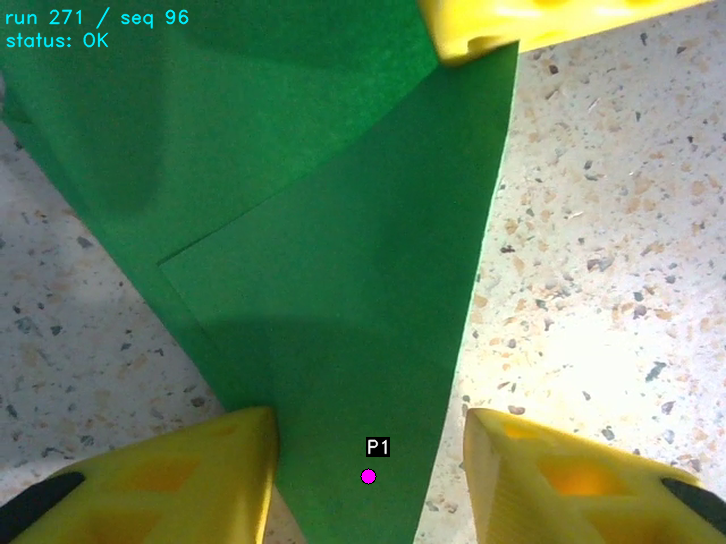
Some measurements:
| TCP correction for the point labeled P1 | Right: 0.0 centimetres; down: 1.2 centimetres. |
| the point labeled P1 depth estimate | 9.7 centimetres. |
